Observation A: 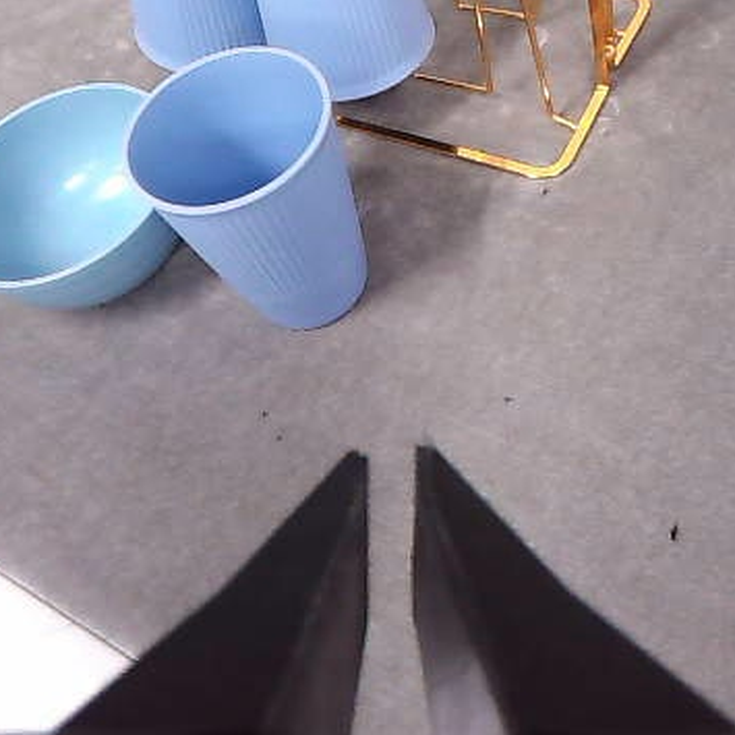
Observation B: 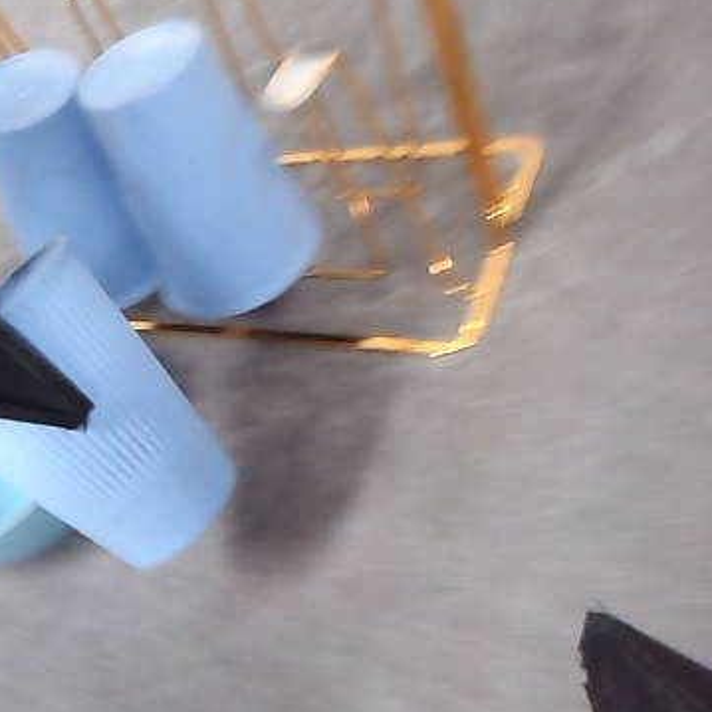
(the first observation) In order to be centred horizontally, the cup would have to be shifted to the right.
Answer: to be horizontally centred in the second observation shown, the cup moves right.
